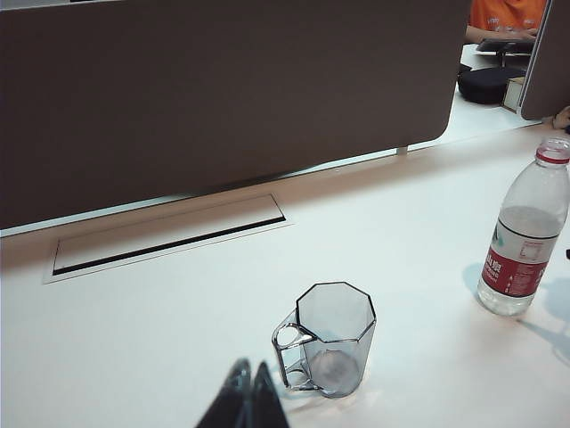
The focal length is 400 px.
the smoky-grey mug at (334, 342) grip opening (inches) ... 3.7
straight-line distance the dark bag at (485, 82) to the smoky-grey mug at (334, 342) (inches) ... 38.7
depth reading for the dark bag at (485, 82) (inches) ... 42.8
